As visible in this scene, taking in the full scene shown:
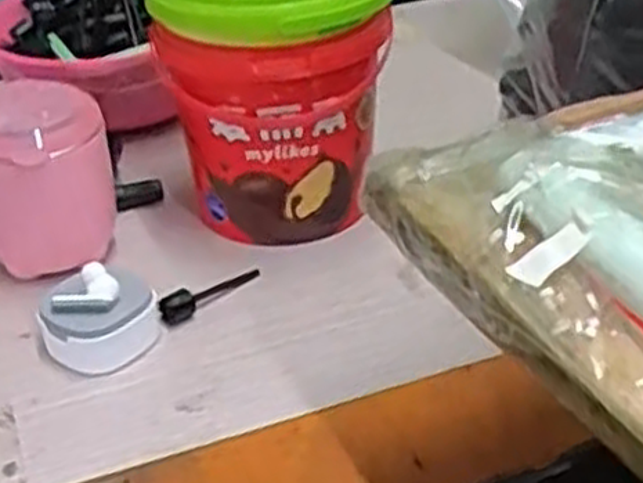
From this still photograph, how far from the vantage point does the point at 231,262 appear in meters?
0.556

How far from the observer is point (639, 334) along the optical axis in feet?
0.870

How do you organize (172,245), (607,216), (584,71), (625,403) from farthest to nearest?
(172,245) → (584,71) → (607,216) → (625,403)

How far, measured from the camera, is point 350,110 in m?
0.537

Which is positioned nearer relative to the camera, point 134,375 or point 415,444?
point 415,444

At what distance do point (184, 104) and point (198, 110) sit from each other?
0.012m

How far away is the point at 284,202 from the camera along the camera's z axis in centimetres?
56.2

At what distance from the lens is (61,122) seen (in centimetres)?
52.4

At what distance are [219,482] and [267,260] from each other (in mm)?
171

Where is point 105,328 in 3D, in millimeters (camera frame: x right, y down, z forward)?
(-106, 43, 481)

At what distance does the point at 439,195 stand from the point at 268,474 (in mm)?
150

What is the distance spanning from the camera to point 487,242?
0.309 m

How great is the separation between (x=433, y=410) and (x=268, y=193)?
6.70 inches

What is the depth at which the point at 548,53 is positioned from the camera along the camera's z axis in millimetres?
505

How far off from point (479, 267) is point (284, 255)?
27.3 centimetres

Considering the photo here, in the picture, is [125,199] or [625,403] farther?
[125,199]

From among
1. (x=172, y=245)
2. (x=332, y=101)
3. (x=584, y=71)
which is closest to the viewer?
(x=584, y=71)

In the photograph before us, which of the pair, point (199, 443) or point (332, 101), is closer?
point (199, 443)

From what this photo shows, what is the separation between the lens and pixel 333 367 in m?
0.482

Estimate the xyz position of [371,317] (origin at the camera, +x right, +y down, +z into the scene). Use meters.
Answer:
(0.026, 0.040, 0.515)

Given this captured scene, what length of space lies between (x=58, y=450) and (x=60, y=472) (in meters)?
0.017

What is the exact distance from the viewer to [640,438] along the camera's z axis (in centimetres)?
24.3

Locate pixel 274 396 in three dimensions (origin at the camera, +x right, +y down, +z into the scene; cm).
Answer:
(-2.2, 7.3, 46.6)
